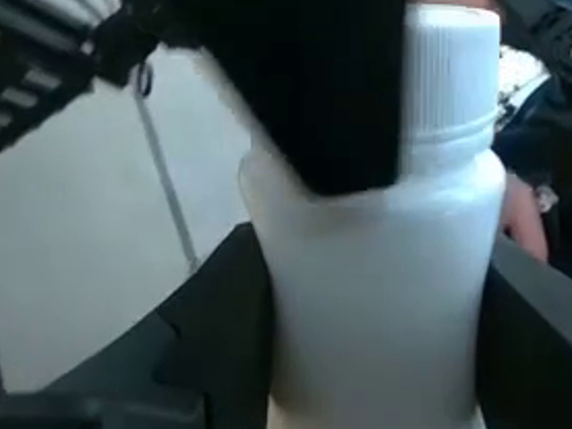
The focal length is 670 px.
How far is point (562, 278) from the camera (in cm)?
8.5
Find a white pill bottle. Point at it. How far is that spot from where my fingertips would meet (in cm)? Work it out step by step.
Where the fingertips would meet: pixel (368, 257), depth: about 11.0 cm
White pill bottle: pixel (376, 276), depth: about 8.4 cm
Ahead = object depth - fingertip depth = 8.4 - 11.0 = -2.6 cm
Right of the fingertips: about -0.1 cm
Down from the fingertips: about -0.2 cm
Distance = sqrt(ahead^2 + right^2 + down^2) = sqrt((-2.6)^2 + (-0.1)^2 + (-0.2)^2) = 2.6 cm
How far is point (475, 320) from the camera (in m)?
0.09
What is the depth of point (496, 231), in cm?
9.1
